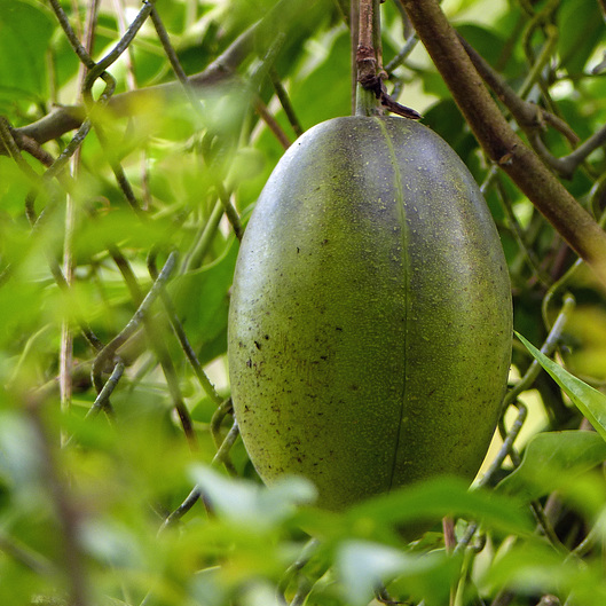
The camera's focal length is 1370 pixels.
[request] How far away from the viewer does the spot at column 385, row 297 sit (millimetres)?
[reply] 330 millimetres
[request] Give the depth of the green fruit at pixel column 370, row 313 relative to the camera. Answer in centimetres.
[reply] 32.9 centimetres
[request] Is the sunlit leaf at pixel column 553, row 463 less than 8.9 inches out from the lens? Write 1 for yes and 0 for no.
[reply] 0
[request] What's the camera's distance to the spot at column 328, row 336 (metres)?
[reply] 0.328 metres
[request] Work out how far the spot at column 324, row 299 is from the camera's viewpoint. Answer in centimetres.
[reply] 33.0 centimetres
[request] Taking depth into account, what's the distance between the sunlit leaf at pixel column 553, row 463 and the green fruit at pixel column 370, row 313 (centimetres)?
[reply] 7.5 centimetres
